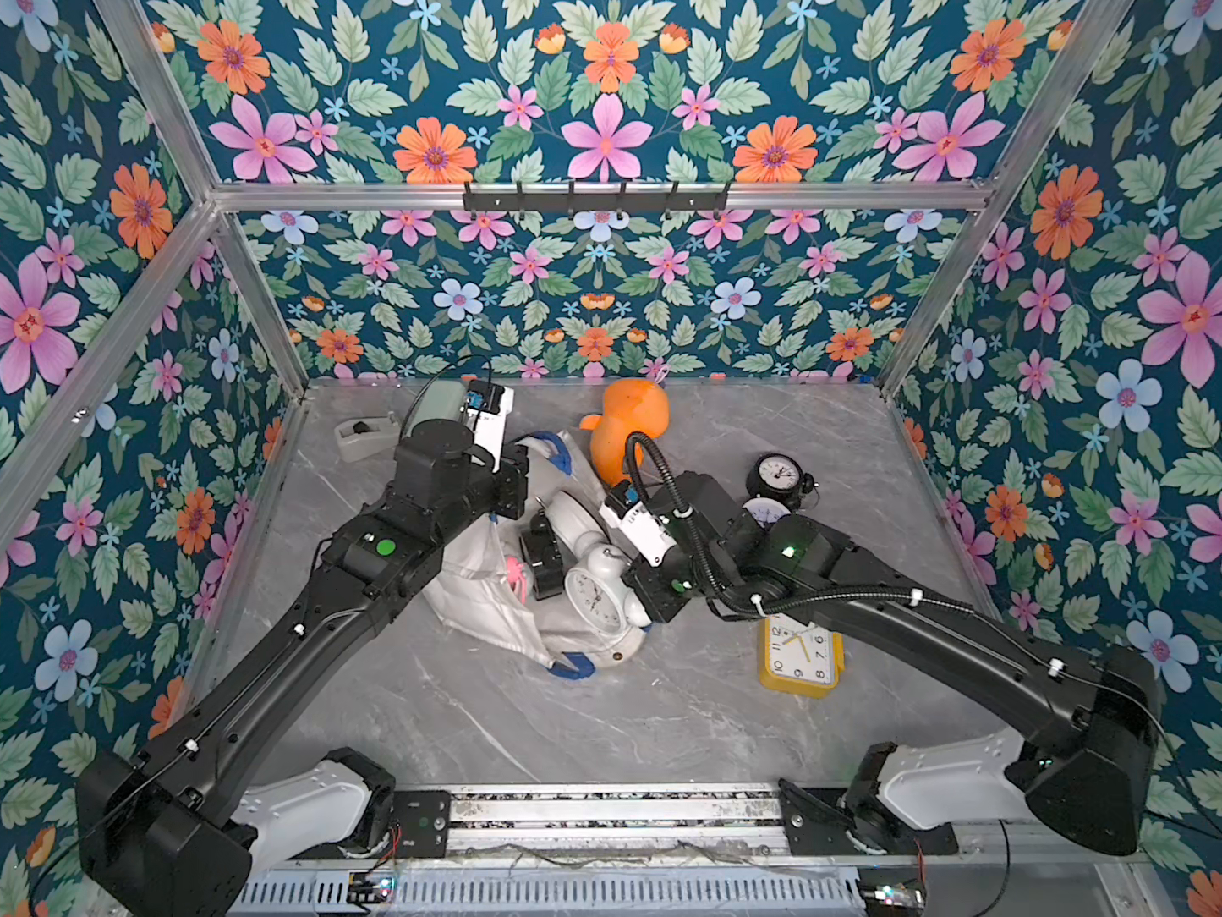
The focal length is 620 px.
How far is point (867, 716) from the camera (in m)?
0.842
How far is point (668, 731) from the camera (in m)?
0.831
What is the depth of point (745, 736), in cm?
82.6
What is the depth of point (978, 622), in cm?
45.8
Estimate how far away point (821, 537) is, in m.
0.529
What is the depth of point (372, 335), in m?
1.180
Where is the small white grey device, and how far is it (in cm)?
(358, 442), 109.3 cm
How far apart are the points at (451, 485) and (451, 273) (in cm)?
62.7
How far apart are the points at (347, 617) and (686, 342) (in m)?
0.881
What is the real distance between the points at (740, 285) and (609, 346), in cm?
26.5
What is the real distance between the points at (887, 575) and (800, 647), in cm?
42.0
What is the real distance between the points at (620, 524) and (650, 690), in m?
0.326
